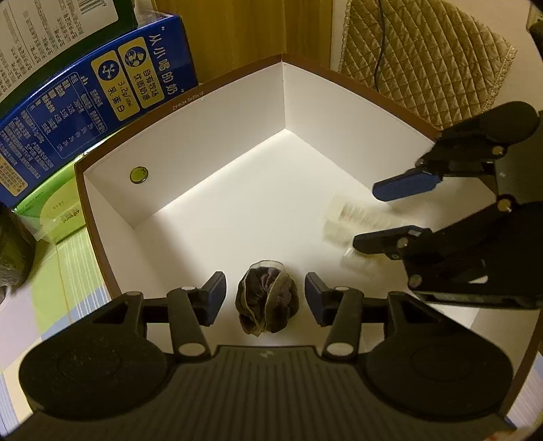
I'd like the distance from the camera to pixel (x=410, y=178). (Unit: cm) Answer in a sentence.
From where the picture was taken, pixel (x=410, y=178) is about 15.3cm away.

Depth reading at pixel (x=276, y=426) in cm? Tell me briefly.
The range from the camera to pixel (x=276, y=426) is 3.6cm.

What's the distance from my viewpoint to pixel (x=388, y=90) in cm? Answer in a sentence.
Seen from the camera, pixel (x=388, y=90) lies at a depth of 54.1cm.

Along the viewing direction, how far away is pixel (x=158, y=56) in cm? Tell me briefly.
Judging by eye, pixel (x=158, y=56) is 19.3cm from the camera.

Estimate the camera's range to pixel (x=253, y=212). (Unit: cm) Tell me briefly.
Pixel (x=253, y=212) has a depth from the camera of 27.3cm.

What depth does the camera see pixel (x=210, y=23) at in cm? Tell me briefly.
Pixel (x=210, y=23) is at a depth of 38.2cm.

